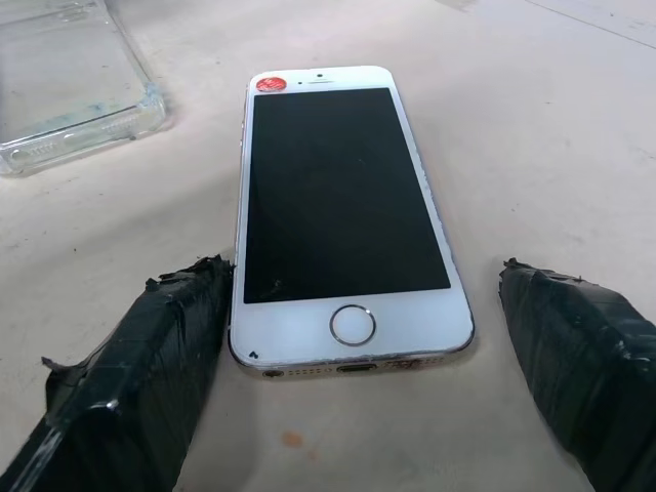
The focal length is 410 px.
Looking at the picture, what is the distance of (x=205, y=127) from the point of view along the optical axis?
0.486 ft

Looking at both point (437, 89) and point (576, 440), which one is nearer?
point (576, 440)

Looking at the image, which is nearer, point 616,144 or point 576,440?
point 576,440

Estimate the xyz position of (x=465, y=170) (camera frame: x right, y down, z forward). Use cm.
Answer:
(4.6, -2.5, 13.2)

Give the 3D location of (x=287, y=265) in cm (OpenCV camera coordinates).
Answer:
(-0.9, 0.5, 10.1)

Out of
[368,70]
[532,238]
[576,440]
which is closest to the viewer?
[576,440]

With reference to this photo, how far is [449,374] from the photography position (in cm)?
9.2

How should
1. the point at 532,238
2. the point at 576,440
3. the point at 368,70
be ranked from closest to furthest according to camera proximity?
1. the point at 576,440
2. the point at 532,238
3. the point at 368,70

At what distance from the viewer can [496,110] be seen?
0.15 meters

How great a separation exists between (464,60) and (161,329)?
16.7 cm

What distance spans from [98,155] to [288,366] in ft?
0.35

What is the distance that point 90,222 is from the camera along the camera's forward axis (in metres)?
0.12

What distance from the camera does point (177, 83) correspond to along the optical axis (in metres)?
0.17

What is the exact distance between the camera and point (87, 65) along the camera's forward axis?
0.562 ft

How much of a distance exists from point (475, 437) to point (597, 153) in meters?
0.11

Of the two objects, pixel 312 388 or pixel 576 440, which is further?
pixel 312 388

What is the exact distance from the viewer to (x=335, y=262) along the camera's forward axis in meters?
0.10

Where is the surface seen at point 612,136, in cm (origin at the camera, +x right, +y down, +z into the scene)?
(10.2, -3.9, 14.2)

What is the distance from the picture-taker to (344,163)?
124 mm

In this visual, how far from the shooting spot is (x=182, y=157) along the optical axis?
139mm

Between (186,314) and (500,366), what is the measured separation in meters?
0.07

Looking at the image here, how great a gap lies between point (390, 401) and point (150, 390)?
5.1cm

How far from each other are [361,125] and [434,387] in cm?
8.6
